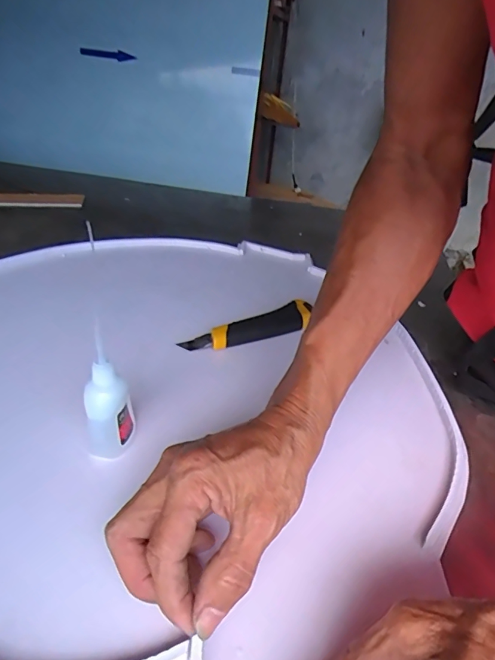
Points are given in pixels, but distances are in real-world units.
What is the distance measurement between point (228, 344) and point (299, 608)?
24.7cm

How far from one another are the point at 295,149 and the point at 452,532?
1.855 metres

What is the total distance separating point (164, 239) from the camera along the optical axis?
0.646 metres

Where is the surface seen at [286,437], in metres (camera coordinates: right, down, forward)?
(0.023, 0.063, 0.257)

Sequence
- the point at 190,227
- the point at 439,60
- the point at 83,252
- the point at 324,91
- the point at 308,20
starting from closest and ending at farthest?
the point at 439,60 < the point at 83,252 < the point at 190,227 < the point at 308,20 < the point at 324,91

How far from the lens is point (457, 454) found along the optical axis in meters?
0.349

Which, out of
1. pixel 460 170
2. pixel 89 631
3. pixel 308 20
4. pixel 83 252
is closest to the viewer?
pixel 89 631

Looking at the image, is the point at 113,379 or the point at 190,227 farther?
the point at 190,227

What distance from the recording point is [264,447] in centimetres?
24.8

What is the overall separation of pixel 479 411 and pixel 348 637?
25.6 cm

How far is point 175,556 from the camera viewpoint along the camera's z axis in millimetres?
222

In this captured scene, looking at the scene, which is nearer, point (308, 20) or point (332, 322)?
point (332, 322)

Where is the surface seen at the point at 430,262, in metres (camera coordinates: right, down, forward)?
(0.137, -0.051, 0.329)

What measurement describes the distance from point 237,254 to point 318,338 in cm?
37.2

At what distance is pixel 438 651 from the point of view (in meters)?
0.187

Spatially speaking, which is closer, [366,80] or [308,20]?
[308,20]

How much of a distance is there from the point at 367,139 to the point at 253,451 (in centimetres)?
208.9

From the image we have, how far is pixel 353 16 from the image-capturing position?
5.659ft

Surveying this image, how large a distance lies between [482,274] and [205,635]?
0.360 metres

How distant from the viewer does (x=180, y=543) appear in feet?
0.734

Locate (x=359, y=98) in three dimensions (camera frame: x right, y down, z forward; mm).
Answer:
(496, -1025, 1939)

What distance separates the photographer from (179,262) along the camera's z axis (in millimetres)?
635

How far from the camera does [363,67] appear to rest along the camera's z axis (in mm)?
1860
